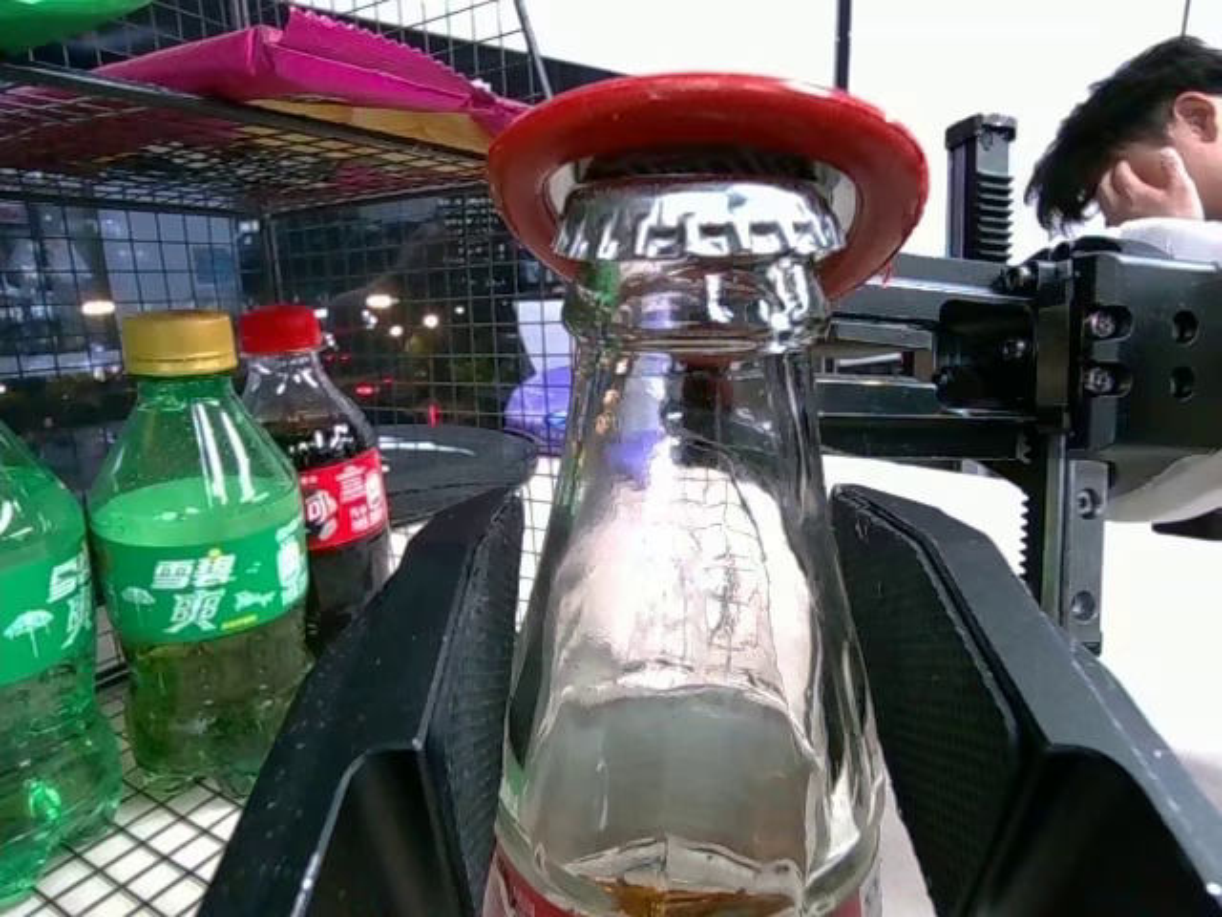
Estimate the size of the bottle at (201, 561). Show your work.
True size ≈ 16.0 cm
Endpoints: (166, 312), (235, 793)
Apparent size = √((235 − 166)² + (793 − 312)²) = 486 px
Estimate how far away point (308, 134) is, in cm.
20.7
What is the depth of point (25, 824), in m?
0.22
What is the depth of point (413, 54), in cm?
19.1
